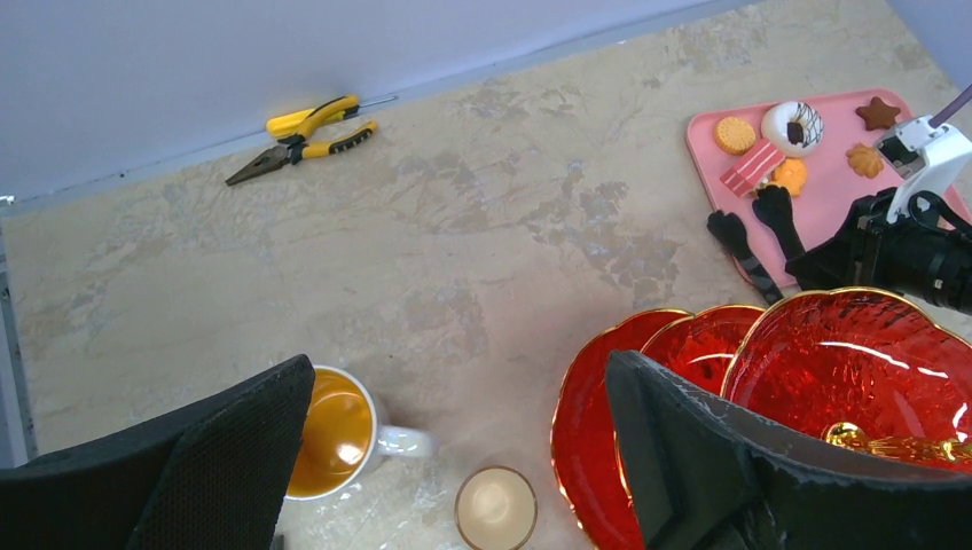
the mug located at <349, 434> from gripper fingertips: 12.7 inches
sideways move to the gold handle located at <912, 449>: right 7.6 inches
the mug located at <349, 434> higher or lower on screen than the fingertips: lower
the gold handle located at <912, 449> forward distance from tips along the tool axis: 0.3 inches
